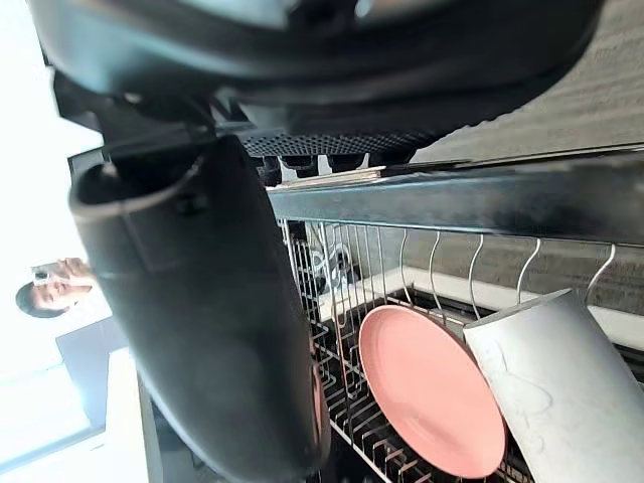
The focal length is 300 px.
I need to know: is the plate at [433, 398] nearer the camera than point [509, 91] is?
no

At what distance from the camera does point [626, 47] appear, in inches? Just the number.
17.6

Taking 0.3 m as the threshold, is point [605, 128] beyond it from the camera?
yes

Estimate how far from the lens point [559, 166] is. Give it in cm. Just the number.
7.1

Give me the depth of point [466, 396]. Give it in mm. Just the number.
337

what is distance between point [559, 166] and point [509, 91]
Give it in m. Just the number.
0.036

